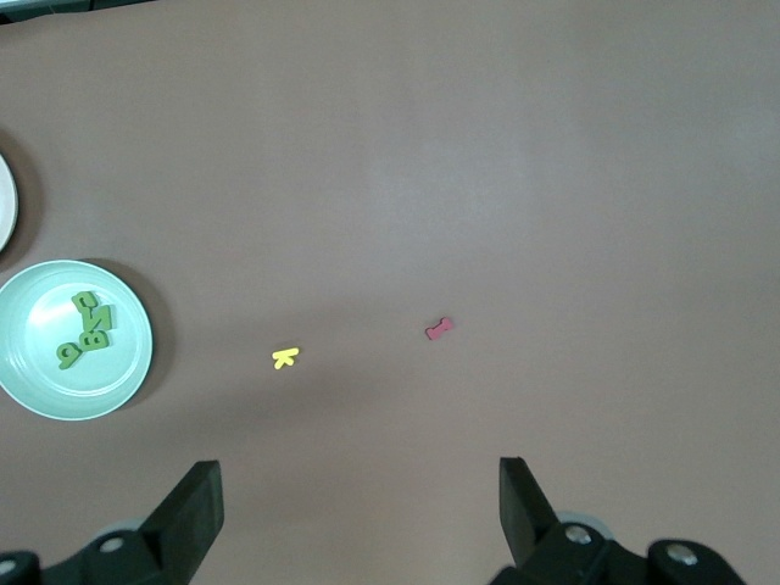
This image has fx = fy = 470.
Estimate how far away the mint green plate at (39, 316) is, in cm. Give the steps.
Actual size ~ 19.6 cm
Edges: (76, 261), (76, 419)
Size in the image = 419 - 261 = 158 px
Distance from the camera = focal length * actual size / size in the image = 470 * 19.6 / 158 = 58.3 cm
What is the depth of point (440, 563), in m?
0.643
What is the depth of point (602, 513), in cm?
64.5
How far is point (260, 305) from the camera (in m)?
0.597
